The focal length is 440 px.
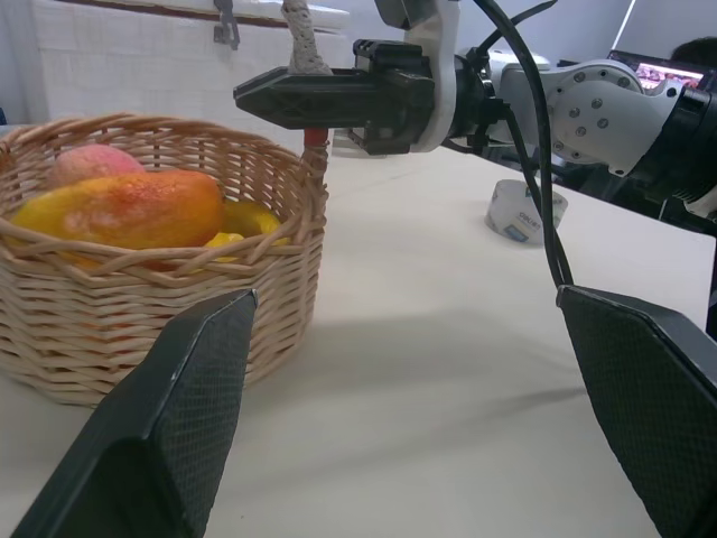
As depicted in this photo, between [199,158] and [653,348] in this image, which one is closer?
[653,348]

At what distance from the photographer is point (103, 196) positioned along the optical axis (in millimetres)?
228

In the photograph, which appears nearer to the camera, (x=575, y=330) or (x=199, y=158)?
(x=575, y=330)

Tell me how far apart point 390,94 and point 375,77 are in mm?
11

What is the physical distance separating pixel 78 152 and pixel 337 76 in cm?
17.2

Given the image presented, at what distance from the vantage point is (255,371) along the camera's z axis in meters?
0.249

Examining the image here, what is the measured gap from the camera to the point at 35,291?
0.613 ft

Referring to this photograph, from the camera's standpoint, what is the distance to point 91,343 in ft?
0.657

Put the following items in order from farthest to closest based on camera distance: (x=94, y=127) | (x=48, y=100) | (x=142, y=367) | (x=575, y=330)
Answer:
(x=48, y=100), (x=94, y=127), (x=575, y=330), (x=142, y=367)

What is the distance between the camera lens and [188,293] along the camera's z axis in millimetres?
197

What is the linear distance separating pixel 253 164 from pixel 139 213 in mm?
110

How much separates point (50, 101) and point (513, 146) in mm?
431

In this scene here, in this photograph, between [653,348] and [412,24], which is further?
[412,24]

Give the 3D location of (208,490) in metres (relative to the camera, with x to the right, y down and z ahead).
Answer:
(-0.024, 0.035, 0.070)

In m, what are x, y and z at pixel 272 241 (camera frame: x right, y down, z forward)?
(-0.039, -0.014, 0.203)

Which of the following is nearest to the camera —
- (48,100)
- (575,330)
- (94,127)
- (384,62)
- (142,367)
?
(142,367)

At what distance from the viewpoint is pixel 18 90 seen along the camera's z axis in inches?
19.69

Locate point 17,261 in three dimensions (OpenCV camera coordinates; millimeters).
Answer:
(-140, -4, 180)

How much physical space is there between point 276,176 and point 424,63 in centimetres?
13.1

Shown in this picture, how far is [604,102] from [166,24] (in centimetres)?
40.2

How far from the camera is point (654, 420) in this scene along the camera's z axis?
0.224ft

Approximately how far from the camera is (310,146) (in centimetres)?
22.5

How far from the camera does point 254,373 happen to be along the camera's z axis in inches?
9.82
